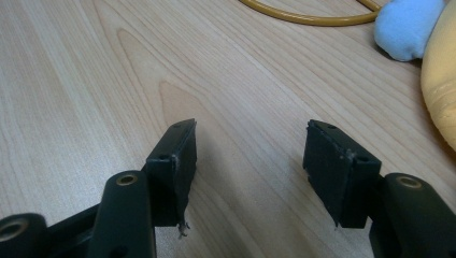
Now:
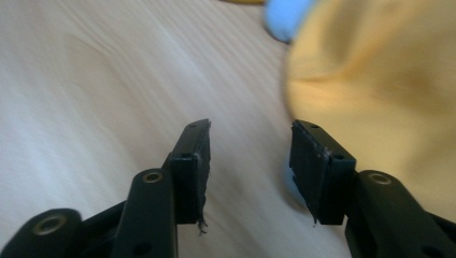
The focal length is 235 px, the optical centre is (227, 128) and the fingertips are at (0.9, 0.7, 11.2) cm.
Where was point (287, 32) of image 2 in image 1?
[414, 49]
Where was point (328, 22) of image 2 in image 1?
out of view
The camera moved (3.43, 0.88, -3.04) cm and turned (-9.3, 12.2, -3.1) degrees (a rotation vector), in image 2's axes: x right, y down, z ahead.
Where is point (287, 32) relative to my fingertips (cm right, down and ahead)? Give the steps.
Match in image 1: (414, 49)
Lens distortion: small
With the camera's turn undone = (414, 49) rotated by (9.3, -12.2, 3.1) degrees = (356, 26)
Parallax in x = 356 - 287 = 69 px
Pixels from centre = 356 - 227 = 129 px
Depth = (focal length * move right - pixels from centre * move ahead) / parallax = (235 * 3.43 - 129 * (-3.04)) / 69 = (806.05 - (-392.16)) / 69 = 1198.21 / 69 = 17.4 cm
Right of the camera = (x - centre x) * depth / focal length = (287 - 227) * 17.4 / 235 = 4.4 cm
Down from the camera = (y - centre y) * depth / focal length = (32 - 128) * 17.4 / 235 = -7.1 cm
From the fingertips = (right, down, depth) - fingertips = (4.4, -7.1, 17.4) - (0.9, 0.7, 11.2) = (3.5, -7.8, 6.2) cm
Would the fingertips close on that exact spot? no
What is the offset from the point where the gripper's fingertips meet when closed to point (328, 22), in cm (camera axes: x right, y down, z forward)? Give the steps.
Match in image 1: out of view, so can't triangulate
Estimated depth ~ 16.5 cm
Right of the camera ~ 7.2 cm
Down from the camera ~ -7.6 cm
From the fingertips = (right, down, depth) - fingertips = (7.2, -7.6, 16.5) - (0.9, 0.7, 11.2) = (6.3, -8.3, 5.3) cm
Would the fingertips close on that exact spot? no
